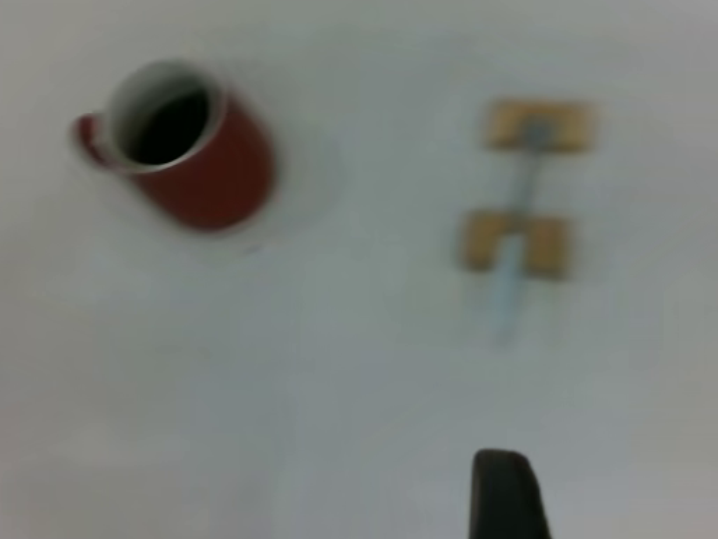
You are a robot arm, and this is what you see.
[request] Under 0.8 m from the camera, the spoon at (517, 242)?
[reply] yes
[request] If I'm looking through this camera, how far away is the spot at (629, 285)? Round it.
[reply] 0.49 m
